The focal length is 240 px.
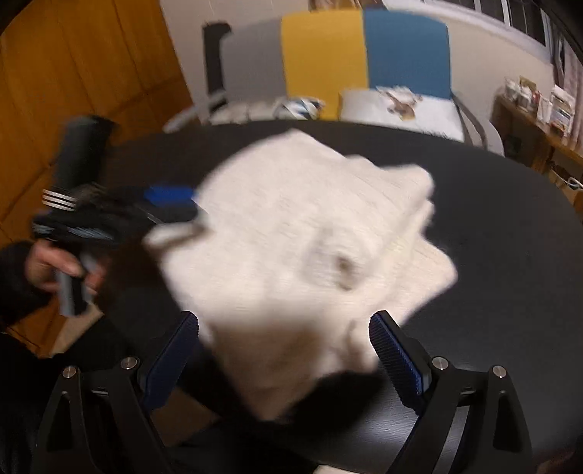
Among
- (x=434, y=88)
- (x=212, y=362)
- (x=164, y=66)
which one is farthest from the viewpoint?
(x=164, y=66)

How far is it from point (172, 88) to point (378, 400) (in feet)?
6.176

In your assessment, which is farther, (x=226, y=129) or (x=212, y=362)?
(x=226, y=129)

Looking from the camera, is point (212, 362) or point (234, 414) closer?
point (234, 414)

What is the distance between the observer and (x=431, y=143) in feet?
1.277

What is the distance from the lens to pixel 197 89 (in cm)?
140.0

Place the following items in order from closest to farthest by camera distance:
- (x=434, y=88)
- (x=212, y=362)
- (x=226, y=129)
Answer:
(x=212, y=362) → (x=226, y=129) → (x=434, y=88)

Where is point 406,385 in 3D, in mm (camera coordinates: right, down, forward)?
(44, 55, 69)

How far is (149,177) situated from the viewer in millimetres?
485

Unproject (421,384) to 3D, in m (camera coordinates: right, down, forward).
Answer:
(0.045, 0.049, 0.060)

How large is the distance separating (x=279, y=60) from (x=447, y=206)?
1059 mm

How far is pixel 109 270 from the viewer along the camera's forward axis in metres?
0.290

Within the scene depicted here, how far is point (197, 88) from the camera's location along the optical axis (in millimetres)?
1396

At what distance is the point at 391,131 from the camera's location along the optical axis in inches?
17.19

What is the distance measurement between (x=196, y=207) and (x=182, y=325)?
0.186 m

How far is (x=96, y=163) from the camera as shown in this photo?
0.478 feet

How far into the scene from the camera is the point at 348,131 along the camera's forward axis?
1.487ft

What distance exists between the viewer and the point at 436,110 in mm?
670

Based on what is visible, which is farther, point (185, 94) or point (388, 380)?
point (185, 94)

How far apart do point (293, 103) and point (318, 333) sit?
3.081ft

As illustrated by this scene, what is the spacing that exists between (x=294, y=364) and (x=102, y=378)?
0.144 m

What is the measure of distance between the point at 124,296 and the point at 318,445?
286mm

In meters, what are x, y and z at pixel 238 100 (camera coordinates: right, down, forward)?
(-0.276, -0.743, 1.110)
